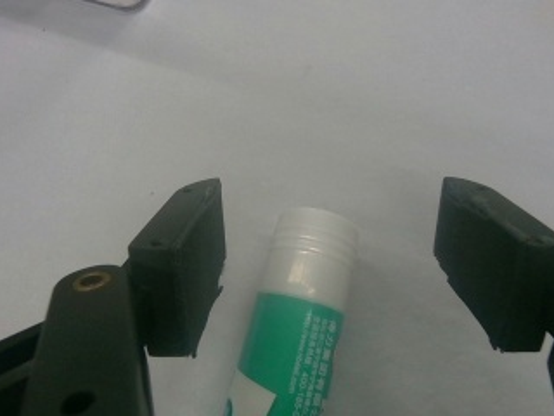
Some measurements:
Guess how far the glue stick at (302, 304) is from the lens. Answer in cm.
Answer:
9.7cm
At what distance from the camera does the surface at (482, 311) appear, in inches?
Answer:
3.2in
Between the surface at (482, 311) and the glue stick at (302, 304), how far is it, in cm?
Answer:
4.3cm
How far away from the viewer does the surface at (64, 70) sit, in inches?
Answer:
6.5in
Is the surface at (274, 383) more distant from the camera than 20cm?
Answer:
no
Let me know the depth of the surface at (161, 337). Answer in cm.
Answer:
7.4cm
